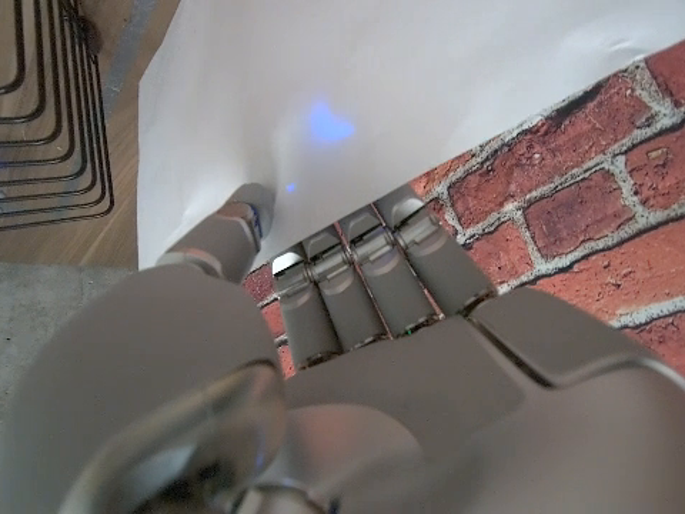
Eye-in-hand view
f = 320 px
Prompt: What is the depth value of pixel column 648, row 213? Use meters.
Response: 0.287 m or so.

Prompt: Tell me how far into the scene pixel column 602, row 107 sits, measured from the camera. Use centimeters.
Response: Approximately 30.9 cm.

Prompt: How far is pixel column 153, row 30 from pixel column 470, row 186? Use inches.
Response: Somewhere around 15.9 in.

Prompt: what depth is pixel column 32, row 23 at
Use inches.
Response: Somewhere near 13.5 in.

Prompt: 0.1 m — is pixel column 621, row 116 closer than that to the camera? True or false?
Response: False

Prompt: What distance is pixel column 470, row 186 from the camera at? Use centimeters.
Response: Roughly 38.1 cm.

